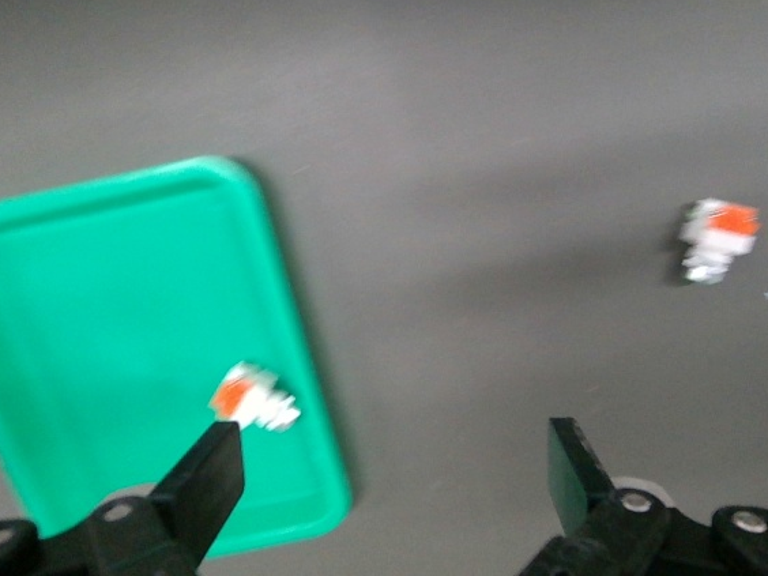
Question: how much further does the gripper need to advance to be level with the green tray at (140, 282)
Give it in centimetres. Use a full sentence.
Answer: Looking down the gripper's axis, the fingertips are behind the green tray at (140, 282) by 25.8 centimetres.

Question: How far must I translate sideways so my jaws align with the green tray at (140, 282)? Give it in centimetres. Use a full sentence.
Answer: The horizontal offset in the image from the tool tip to the green tray at (140, 282) is 22.2 centimetres left.

